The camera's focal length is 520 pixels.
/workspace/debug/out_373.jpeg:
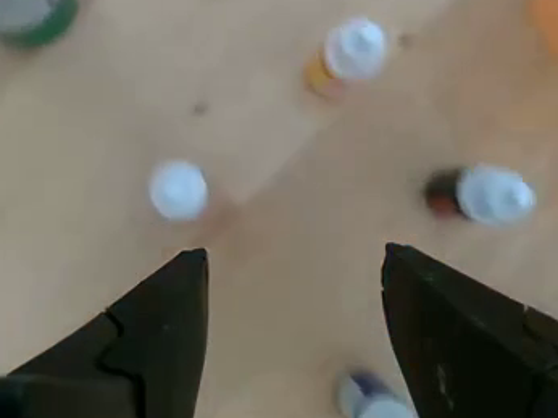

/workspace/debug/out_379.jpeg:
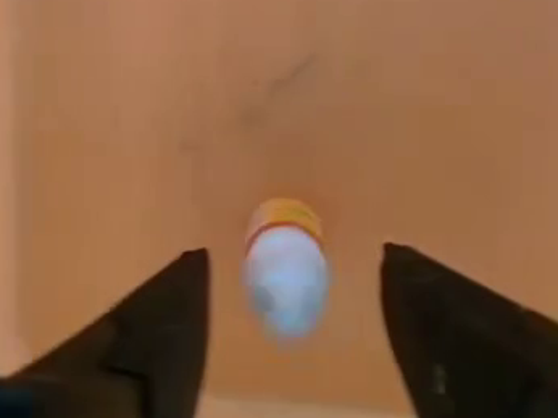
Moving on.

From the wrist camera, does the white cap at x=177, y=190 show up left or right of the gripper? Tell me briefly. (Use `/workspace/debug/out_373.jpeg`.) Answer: Should be left.
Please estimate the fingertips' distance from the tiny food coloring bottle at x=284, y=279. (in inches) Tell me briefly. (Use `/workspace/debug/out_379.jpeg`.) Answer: Looks like 0.5 inches.
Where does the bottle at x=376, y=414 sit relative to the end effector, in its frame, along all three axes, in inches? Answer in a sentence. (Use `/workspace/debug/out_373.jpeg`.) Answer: Move the gripper 1.3 inches to the right, 3.1 inches down and 1.4 inches forward.
